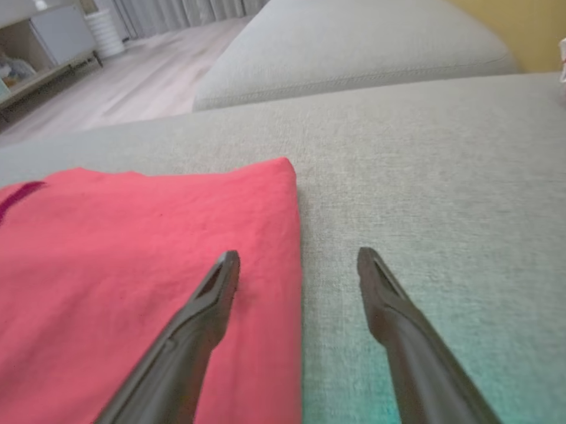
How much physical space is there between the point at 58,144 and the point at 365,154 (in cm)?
35.8

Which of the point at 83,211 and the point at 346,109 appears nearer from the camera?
the point at 83,211

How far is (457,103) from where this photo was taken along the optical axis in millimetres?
236

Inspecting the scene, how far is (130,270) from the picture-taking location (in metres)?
0.119

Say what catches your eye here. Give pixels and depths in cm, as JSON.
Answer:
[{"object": "garment", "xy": [104, 271], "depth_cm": 12.0}]

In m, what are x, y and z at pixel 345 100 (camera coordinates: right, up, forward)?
(0.059, 0.105, 0.283)

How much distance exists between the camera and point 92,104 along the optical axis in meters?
1.855

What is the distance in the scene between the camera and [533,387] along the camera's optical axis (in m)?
0.088

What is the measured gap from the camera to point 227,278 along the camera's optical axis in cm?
9.3

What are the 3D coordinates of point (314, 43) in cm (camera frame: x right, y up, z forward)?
(5.5, 29.1, 52.1)

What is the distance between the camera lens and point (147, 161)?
10.11 inches

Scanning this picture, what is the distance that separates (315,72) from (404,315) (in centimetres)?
46.4

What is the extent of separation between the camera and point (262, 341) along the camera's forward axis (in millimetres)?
102

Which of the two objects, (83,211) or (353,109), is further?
(353,109)

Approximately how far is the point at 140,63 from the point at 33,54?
71.0 centimetres

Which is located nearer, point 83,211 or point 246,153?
point 83,211

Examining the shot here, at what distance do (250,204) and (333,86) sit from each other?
378 millimetres

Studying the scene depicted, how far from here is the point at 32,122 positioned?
6.041 ft
